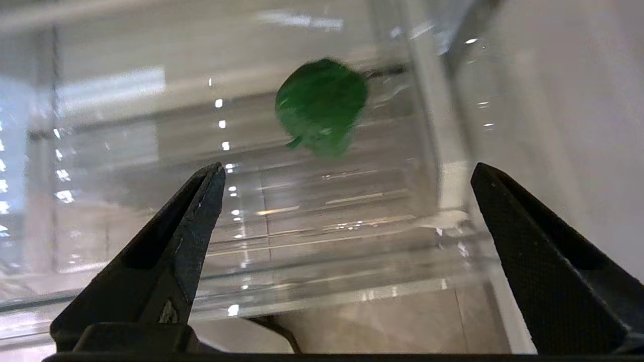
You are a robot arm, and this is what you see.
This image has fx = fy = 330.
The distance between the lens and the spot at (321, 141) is 26.0 cm.
